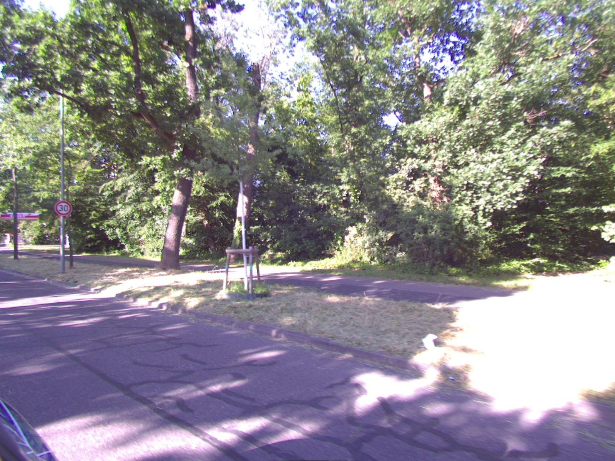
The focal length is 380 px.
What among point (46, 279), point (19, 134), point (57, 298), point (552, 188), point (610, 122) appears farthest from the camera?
point (19, 134)

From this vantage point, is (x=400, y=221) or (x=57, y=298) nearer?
(x=57, y=298)

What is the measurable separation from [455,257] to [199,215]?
17.3 metres

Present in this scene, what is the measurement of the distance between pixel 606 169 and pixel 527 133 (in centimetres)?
391

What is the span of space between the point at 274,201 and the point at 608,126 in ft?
46.2

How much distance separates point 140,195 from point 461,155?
69.4 feet

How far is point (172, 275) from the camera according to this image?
46.5 feet

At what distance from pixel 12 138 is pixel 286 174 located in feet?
58.0

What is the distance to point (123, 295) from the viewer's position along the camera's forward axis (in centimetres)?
1040

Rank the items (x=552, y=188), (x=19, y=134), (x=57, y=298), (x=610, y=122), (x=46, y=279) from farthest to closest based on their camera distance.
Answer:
(x=19, y=134)
(x=552, y=188)
(x=46, y=279)
(x=610, y=122)
(x=57, y=298)

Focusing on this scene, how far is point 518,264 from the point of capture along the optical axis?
14.9 m

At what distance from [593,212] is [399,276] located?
34.2 feet

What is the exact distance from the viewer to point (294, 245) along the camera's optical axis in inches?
752

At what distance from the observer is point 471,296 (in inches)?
337

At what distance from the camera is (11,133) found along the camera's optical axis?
81.6 feet

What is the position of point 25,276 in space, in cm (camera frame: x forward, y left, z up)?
(1739, 1254, -197)

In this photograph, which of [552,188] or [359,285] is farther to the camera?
[552,188]

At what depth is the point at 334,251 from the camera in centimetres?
1722

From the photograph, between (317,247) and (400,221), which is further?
(317,247)

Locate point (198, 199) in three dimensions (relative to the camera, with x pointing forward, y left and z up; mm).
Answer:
(25253, 7074, 1934)

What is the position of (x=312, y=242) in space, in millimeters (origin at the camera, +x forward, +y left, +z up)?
(19330, -269, -622)

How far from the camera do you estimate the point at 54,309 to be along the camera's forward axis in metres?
8.73

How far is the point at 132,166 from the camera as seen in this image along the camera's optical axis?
25321mm
